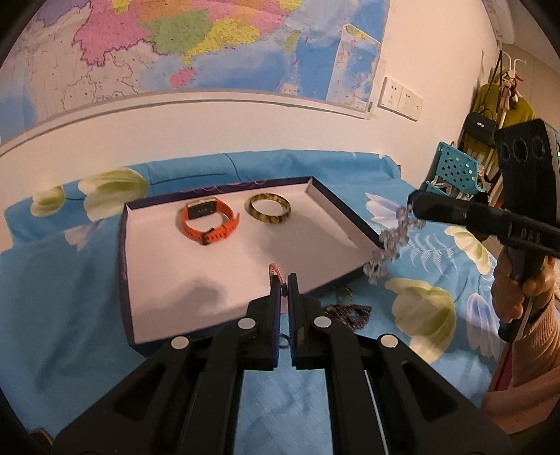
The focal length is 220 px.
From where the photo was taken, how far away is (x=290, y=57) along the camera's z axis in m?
0.285

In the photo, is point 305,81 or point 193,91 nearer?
point 193,91

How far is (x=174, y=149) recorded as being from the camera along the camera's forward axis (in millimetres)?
297

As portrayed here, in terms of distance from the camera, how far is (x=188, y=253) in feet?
0.723

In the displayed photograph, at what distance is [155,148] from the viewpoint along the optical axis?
0.913ft

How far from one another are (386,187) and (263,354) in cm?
51.3

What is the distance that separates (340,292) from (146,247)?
0.740 ft

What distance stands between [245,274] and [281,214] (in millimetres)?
117

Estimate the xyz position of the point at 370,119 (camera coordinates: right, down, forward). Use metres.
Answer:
(0.227, -0.270, 0.467)

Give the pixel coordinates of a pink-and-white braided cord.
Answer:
(275,271)

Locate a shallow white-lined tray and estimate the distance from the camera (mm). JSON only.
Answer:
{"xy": [224, 301], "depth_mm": 189}

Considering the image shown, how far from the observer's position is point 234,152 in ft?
1.172

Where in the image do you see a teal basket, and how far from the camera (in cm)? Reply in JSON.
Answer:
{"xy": [455, 172], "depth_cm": 72.7}

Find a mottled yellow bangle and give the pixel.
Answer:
(270, 209)

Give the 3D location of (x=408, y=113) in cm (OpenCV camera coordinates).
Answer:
(39.3, -34.6, 51.5)

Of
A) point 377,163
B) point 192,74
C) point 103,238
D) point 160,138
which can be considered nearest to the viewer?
point 103,238

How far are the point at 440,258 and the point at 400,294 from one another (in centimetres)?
14.9

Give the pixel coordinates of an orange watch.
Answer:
(210,224)

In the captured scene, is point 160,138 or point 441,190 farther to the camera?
point 441,190

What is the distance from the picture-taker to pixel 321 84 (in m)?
0.348

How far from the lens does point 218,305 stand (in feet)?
0.604

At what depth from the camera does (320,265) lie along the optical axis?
0.815 feet
